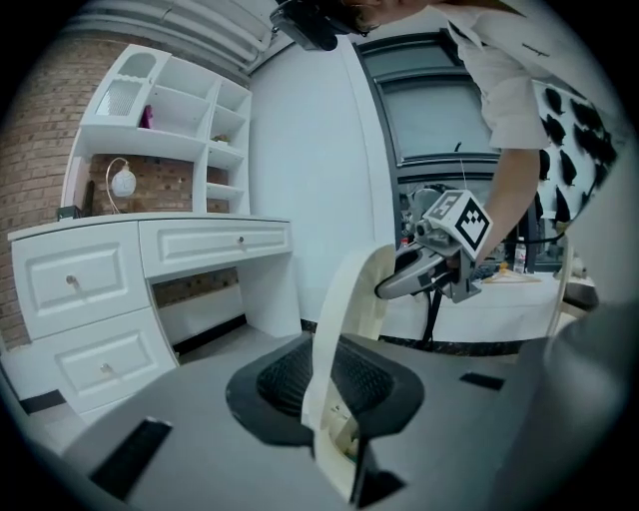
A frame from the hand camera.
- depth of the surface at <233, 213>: 98.2 cm.
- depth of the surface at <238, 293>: 111.9 cm.
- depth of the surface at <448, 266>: 17.1 cm.
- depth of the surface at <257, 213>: 112.0 cm.
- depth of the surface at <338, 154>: 73.0 cm.
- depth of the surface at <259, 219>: 57.6 cm.
